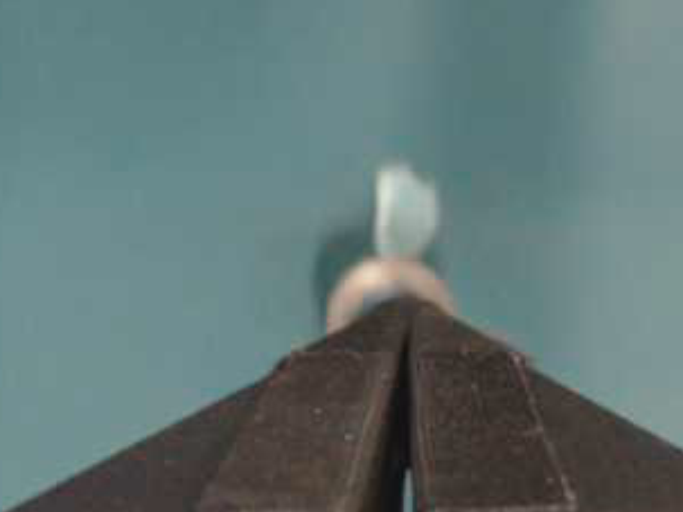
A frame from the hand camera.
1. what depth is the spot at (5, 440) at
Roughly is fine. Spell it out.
Twenty-eight centimetres
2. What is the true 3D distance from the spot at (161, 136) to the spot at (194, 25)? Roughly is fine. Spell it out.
Two centimetres
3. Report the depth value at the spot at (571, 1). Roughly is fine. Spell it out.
Twenty-eight centimetres
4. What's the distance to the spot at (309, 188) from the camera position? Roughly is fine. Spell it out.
Twenty-eight centimetres
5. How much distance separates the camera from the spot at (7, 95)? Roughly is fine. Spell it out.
Twenty-eight centimetres
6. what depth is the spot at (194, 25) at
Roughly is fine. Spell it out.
Twenty-eight centimetres
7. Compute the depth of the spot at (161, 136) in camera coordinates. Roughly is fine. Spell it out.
Twenty-eight centimetres
